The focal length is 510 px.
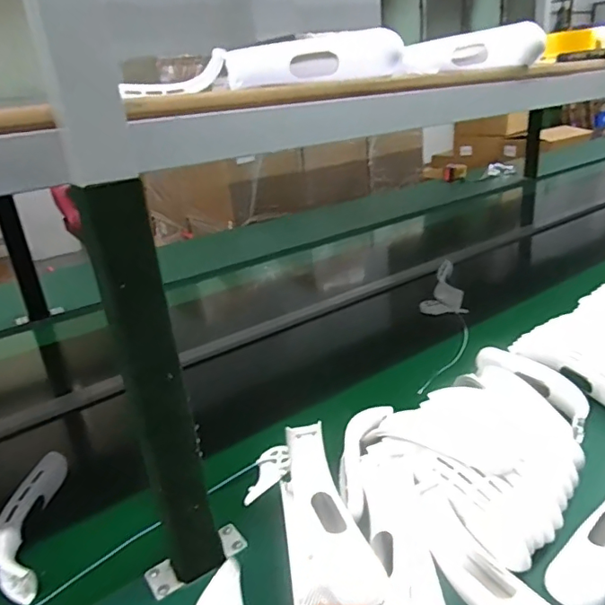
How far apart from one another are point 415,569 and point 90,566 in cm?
35.4

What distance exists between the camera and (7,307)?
1525 mm

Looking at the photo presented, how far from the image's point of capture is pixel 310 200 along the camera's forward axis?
2295mm

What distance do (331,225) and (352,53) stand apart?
1797 mm

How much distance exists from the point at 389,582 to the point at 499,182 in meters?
2.25

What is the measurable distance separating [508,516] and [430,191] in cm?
200.9

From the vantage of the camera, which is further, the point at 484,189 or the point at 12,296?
the point at 484,189

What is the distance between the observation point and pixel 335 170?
229.1 centimetres

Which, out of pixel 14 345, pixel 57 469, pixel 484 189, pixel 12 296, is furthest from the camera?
pixel 484 189

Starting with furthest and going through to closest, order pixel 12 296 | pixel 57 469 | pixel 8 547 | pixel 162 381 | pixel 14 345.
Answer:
1. pixel 12 296
2. pixel 14 345
3. pixel 57 469
4. pixel 8 547
5. pixel 162 381

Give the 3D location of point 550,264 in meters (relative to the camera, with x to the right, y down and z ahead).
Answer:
(1.249, -0.192, 2.552)

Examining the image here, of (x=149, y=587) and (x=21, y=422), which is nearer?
(x=149, y=587)

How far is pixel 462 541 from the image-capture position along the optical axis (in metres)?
0.49

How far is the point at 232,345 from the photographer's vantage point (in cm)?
104.7

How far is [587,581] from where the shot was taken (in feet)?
1.53

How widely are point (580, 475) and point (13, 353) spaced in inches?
47.80

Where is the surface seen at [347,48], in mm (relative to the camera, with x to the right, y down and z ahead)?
(52, -294, 592)

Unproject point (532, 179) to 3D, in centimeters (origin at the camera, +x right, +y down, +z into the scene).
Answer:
(102.4, -54.5, 225.9)

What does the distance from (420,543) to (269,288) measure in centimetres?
192.0

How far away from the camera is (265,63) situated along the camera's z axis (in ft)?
2.02

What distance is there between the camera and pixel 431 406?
2.280ft

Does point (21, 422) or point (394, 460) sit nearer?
point (394, 460)

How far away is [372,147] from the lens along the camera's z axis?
239.5cm
